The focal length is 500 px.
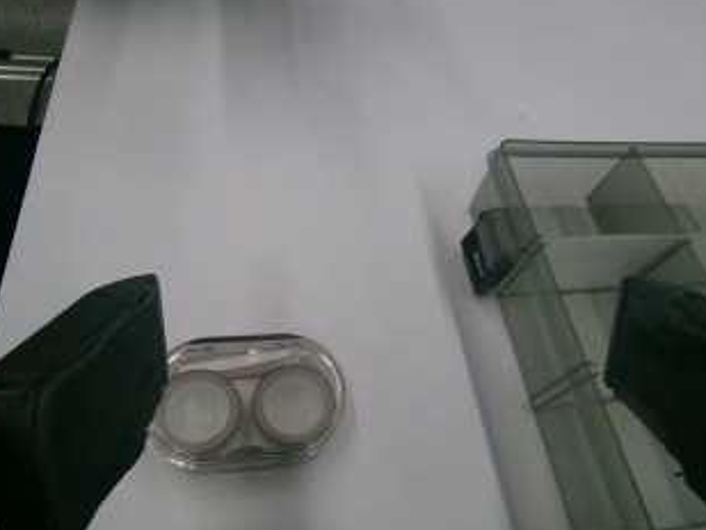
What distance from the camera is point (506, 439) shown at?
0.181 metres

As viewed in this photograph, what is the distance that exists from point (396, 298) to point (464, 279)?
0.033m

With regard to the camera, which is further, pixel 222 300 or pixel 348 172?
pixel 348 172

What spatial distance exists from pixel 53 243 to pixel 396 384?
0.475 ft

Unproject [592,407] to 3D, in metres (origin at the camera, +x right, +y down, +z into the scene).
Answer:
(0.073, 0.043, 0.152)

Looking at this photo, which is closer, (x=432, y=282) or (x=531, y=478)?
(x=531, y=478)

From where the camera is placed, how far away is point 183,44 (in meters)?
0.267

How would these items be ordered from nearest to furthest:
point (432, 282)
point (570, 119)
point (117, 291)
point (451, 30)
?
point (117, 291)
point (432, 282)
point (570, 119)
point (451, 30)

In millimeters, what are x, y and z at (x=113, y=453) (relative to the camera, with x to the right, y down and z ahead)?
(-35, 28, 72)

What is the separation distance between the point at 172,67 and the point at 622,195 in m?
0.229

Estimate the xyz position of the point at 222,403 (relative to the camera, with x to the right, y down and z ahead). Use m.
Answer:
(-0.041, 0.044, 0.156)

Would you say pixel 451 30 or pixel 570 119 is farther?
pixel 451 30

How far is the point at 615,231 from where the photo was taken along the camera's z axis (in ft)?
0.750

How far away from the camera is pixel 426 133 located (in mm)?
261

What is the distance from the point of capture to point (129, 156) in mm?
222

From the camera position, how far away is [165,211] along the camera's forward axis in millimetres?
210

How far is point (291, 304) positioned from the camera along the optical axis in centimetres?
19.6

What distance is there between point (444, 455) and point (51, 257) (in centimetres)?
16.5

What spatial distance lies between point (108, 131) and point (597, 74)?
0.287 meters

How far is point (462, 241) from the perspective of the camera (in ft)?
0.707

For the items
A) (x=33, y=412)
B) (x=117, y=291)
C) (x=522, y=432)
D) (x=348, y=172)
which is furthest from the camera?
(x=348, y=172)

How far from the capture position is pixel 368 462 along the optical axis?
17.0 cm

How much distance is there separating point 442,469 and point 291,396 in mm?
59
